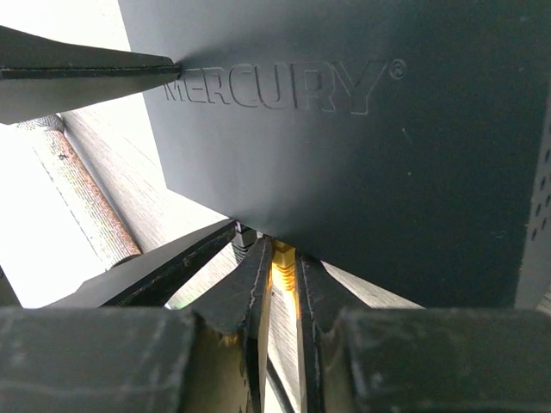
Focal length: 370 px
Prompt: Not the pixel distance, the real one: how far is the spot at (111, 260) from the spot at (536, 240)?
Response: ~36.3 centimetres

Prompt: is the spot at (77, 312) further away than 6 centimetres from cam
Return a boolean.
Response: false

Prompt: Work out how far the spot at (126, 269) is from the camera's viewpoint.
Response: ~12.4 centimetres

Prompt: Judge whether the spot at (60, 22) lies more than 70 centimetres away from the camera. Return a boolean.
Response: false

